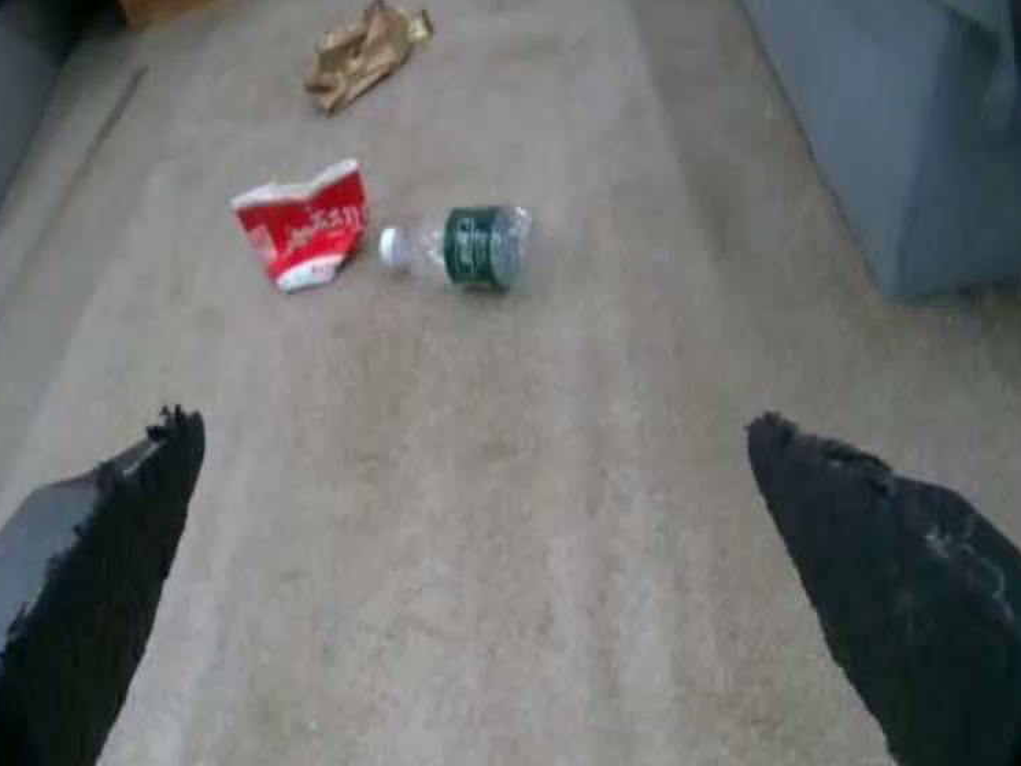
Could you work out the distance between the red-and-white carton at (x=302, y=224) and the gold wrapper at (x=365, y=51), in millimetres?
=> Approximately 352 millimetres.
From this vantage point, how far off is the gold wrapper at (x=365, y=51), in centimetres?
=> Approximately 101.1 centimetres.
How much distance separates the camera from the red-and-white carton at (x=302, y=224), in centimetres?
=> Approximately 77.3 centimetres.
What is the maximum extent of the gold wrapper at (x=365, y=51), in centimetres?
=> Approximately 22.4 centimetres.
